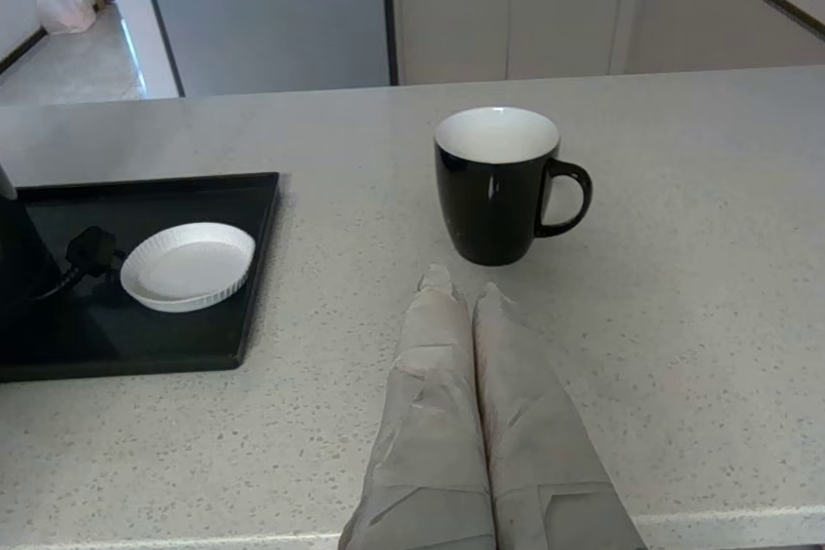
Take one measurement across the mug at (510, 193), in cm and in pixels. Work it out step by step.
Real size ≈ 11.1 cm
Edges: (461, 111), (537, 238)
Size in pixels = √((537 − 461)² + (238 − 111)²) = 148 px
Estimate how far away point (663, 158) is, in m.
0.588
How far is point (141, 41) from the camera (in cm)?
166.2
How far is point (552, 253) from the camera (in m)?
0.487
